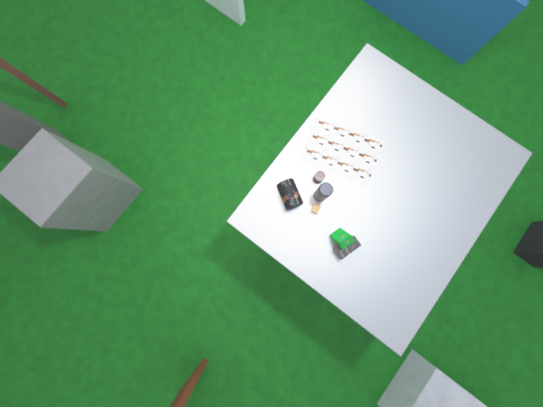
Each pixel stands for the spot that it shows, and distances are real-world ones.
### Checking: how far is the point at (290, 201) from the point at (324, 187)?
14 cm

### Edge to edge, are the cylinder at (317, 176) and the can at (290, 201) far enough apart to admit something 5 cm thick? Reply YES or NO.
YES

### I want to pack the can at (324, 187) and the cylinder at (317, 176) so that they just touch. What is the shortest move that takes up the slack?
2 cm

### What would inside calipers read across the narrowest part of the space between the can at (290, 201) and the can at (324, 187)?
5 cm

